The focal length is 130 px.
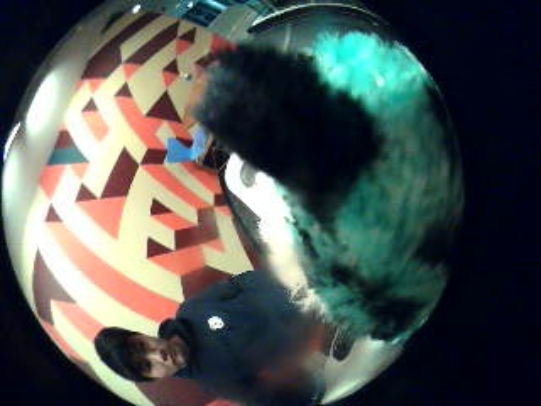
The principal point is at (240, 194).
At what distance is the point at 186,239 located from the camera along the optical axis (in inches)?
51.64

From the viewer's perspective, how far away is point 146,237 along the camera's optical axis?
3.459 ft

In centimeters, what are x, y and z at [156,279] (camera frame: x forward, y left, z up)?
(81.7, 67.9, -69.9)

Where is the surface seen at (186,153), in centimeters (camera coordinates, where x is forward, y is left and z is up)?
(175.1, 76.5, 58.9)

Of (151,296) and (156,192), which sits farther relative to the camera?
(156,192)

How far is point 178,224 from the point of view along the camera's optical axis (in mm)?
1399

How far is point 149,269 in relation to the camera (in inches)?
33.52

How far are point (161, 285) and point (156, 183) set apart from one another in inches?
50.74

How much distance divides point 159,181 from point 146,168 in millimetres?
317

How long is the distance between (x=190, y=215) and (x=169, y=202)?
317mm

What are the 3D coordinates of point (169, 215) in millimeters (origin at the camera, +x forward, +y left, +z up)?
(1413, 825, -255)

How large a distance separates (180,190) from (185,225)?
0.603 m

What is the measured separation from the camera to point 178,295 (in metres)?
0.815

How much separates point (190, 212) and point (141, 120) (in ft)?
5.131

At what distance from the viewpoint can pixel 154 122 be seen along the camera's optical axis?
163.2 centimetres

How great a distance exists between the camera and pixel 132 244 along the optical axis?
36.18 inches

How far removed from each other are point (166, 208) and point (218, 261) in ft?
2.855

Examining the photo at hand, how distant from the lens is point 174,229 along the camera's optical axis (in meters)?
1.324

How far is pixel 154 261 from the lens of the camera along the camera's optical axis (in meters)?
0.937

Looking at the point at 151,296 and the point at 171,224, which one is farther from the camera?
the point at 171,224
